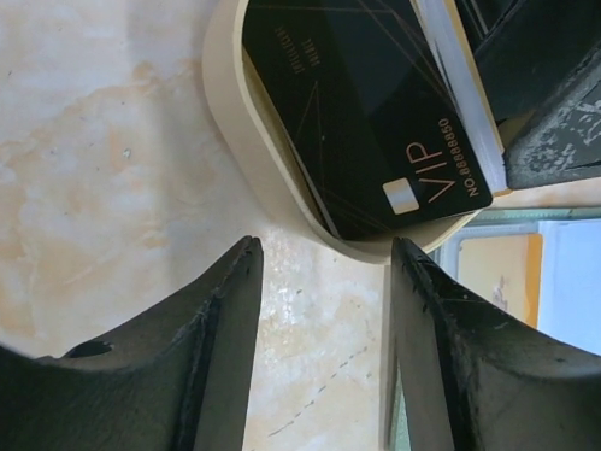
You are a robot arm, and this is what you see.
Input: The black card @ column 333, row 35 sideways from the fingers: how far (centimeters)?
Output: 0.2 to the right
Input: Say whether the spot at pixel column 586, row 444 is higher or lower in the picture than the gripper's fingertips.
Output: Lower
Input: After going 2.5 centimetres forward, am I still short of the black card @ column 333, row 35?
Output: Yes
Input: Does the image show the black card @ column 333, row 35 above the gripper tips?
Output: Yes
